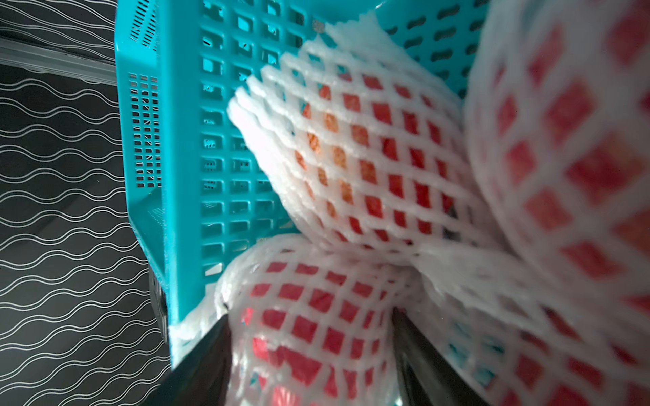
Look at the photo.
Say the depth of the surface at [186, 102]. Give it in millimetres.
99
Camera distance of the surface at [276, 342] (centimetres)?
7.2
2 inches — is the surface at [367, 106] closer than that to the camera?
No
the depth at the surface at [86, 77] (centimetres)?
48.4
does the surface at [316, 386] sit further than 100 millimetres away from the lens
No
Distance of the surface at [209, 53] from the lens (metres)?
0.100
